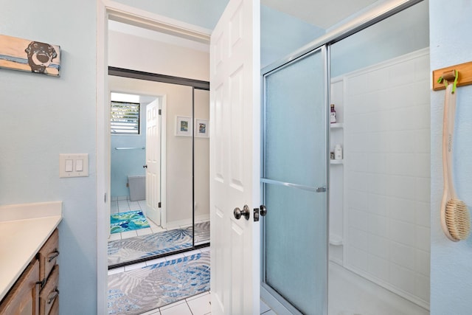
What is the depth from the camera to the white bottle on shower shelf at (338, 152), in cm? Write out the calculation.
Opposite edges: (337, 144), (338, 160)
True span across the line of sight ≈ 15.6 cm
Span in pixels = √((338 − 337)² + (160 − 144)²) = 16 px
Focal length ≈ 220 px
Distance from the camera = focal length × true span ÷ span in pixels = 220 × 15.6 ÷ 16 = 214.5 cm
